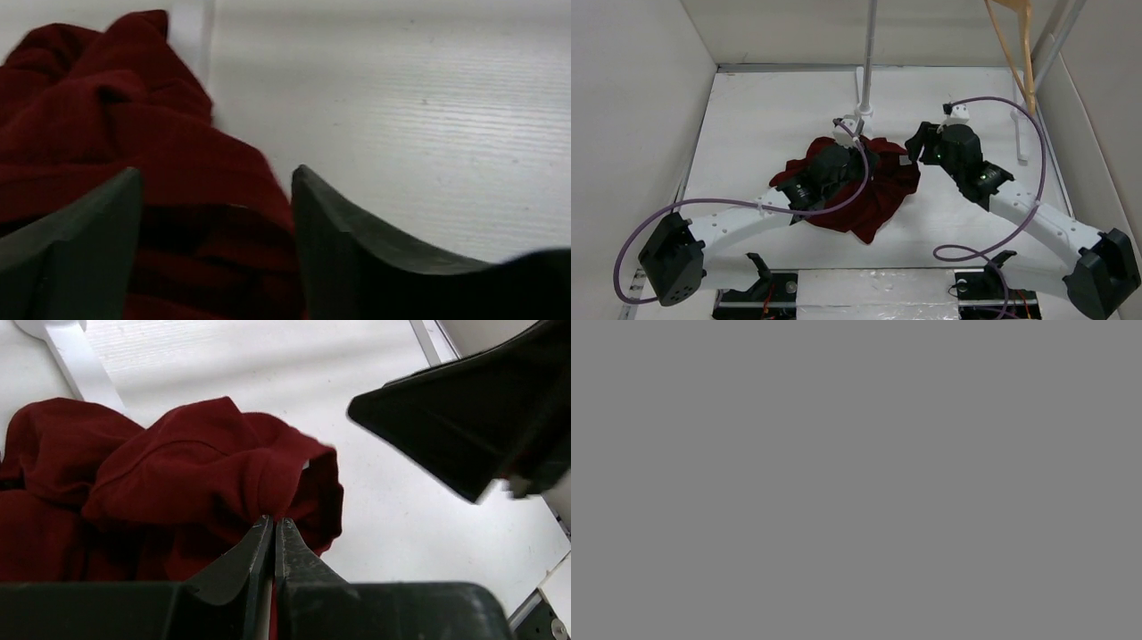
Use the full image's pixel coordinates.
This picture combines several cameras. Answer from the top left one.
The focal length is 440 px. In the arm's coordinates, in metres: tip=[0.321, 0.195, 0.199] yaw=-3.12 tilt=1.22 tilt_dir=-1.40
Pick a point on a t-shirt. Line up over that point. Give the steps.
T-shirt: at (96, 127)
Spot straight below the gripper: (273, 197)
Offset right in the image ≈ -0.067 m
Offset up in the image ≈ 0.030 m
Image right, in the arm's axes = (cos(yaw), sin(yaw)) = (cos(-3.12), sin(-3.12)) = (-1.000, -0.022)
Image up, in the arm's axes = (-sin(yaw), cos(yaw)) = (0.022, -1.000)
Move = offset right · image right + offset up · image up = -0.067 · (-1.000, -0.022) + 0.030 · (0.022, -1.000) = (0.068, -0.029) m
Goal = tip + move = (0.321, 0.195) + (0.068, -0.029) = (0.389, 0.166) m
Length of the move = √(0.068² + (-0.029)²) = 0.074 m
Lined up to begin with (within 0.02 m)? 0.074 ≥ 0.02, so no
